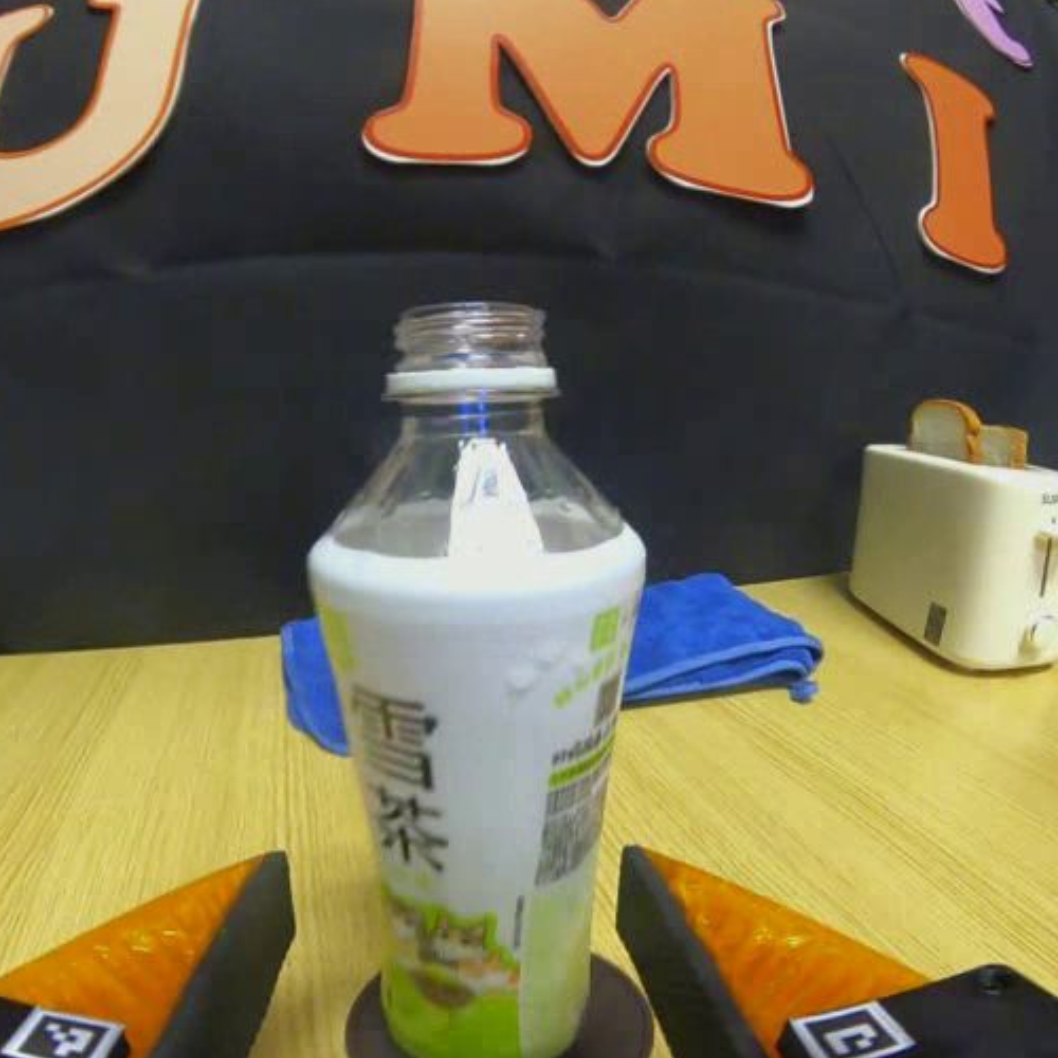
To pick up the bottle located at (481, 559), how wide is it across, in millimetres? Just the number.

43

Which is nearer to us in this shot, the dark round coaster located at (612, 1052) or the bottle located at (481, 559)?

bottle

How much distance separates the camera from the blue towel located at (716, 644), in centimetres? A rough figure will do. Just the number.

38

